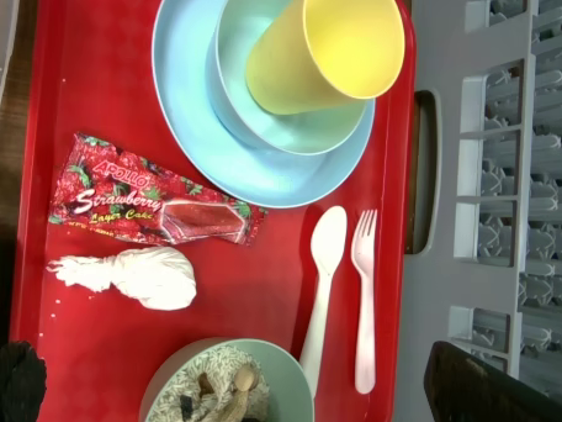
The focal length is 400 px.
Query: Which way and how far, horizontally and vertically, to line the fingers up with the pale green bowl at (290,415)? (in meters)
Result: Right 0.039 m, down 0.174 m.
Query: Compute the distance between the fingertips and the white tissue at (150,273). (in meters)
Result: 0.151 m.
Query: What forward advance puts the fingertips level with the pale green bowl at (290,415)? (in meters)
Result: 0.121 m.
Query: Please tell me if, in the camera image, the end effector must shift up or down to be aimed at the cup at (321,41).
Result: Up.
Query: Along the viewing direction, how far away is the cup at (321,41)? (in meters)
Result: 0.241 m.
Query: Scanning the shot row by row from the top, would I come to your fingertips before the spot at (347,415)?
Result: Yes.
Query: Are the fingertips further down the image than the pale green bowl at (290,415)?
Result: No.
